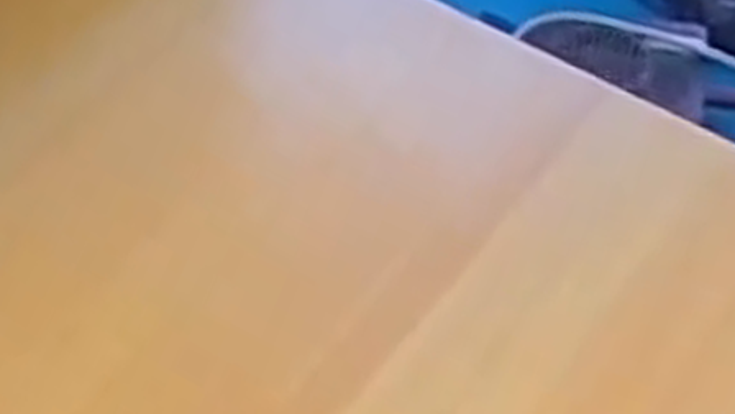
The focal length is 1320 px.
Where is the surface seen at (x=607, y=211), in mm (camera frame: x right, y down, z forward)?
(84, 1, 494)

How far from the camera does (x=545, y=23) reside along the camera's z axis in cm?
65.3

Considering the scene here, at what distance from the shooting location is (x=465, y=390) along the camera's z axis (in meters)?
0.436

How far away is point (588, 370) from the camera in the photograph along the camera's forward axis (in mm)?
458

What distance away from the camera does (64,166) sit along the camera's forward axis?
0.498m

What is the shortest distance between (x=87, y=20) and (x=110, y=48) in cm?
1.9

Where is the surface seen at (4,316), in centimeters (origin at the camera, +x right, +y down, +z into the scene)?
(-12.3, 3.8, 43.8)

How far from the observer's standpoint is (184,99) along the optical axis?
1.730 feet

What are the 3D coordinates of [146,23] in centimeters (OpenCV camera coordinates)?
(-9.3, -7.8, 55.3)

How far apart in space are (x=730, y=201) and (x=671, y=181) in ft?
0.068

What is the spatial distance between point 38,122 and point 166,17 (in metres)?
0.075

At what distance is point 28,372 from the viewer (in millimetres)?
420

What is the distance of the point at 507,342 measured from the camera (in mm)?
457

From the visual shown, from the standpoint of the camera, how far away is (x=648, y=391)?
45.6 cm

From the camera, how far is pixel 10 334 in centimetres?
43.3
